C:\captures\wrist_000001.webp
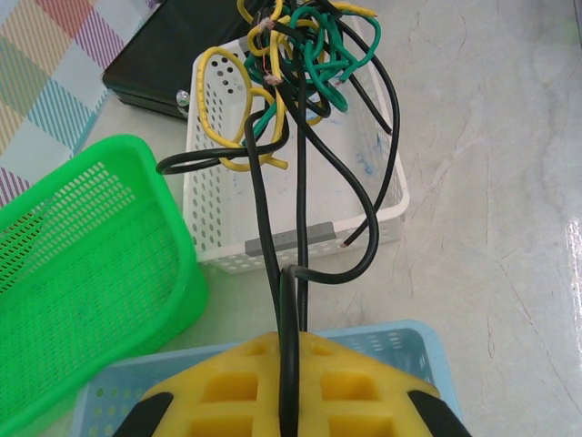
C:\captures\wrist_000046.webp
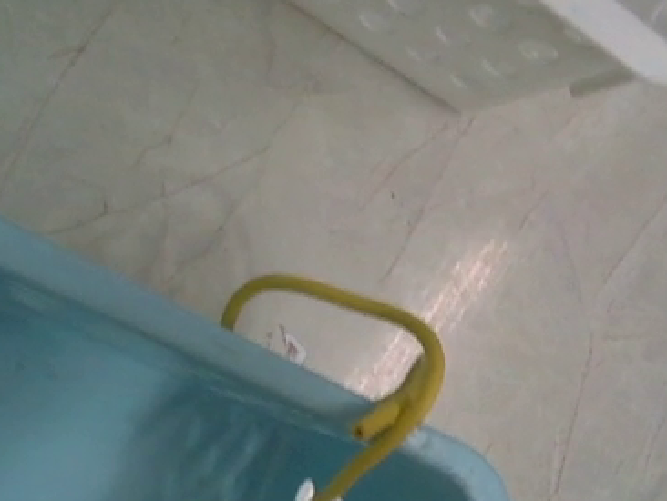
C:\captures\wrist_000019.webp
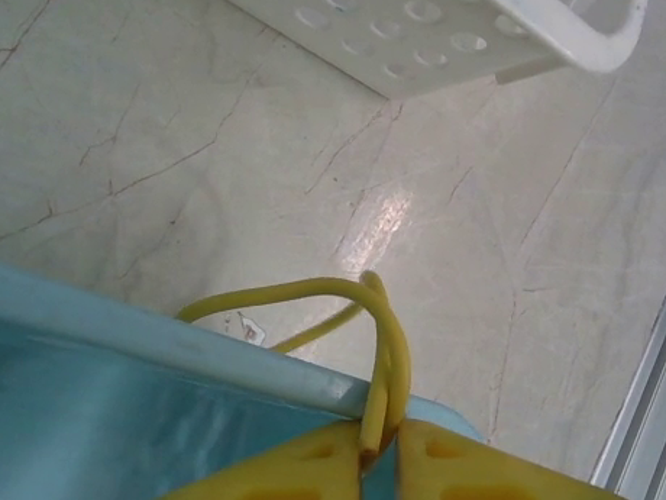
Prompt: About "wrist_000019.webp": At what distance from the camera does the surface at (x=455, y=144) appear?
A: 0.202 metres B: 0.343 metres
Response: A

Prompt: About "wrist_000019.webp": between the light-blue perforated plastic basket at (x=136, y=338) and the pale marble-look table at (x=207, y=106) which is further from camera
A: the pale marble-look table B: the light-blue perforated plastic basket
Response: A

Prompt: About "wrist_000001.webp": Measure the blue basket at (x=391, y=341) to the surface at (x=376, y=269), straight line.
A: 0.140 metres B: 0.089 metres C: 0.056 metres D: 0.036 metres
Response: B

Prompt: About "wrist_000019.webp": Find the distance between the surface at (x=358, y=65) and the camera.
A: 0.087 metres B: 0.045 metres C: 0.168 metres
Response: C

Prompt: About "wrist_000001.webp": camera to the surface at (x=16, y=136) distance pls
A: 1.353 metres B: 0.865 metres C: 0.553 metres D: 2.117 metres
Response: C

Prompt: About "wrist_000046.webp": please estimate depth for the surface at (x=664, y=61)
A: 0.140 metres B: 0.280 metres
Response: A

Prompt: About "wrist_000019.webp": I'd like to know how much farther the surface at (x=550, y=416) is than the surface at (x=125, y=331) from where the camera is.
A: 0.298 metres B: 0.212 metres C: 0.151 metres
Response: C

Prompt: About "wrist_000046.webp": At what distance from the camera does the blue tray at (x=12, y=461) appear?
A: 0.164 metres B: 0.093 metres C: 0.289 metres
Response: A

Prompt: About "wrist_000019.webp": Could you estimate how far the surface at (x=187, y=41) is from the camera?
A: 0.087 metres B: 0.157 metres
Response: B

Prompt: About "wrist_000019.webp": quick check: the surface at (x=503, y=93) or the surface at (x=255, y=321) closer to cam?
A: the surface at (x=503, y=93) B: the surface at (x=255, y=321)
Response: B

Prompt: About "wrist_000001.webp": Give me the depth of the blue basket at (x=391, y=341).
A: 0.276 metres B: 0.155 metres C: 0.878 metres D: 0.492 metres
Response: A

